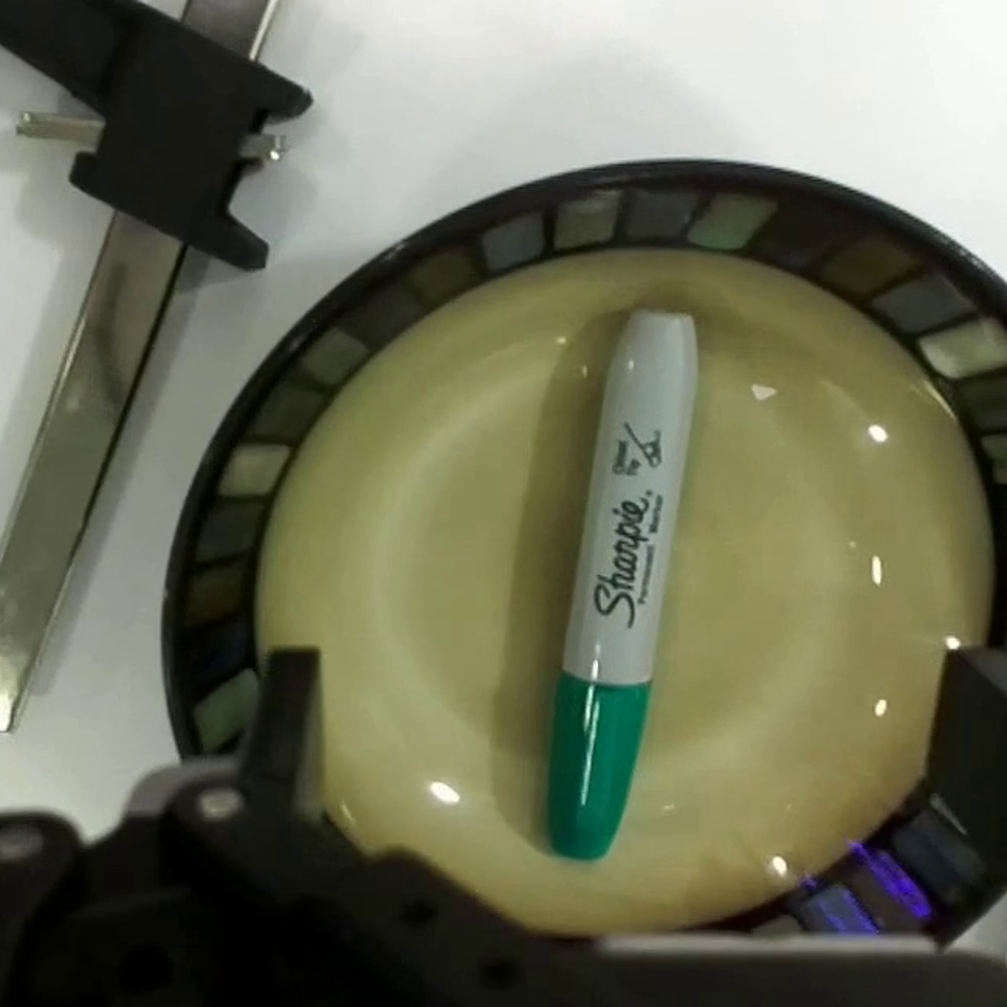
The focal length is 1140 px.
Question: In the real world, how wide is the marker near <653, 374>?
Answer: 1.9cm.

Question: How long do you think the marker near <653, 374> is?
Answer: 12.4cm.

Question: What's the depth of the marker near <653, 374> in this frame?
Answer: 22.9cm.

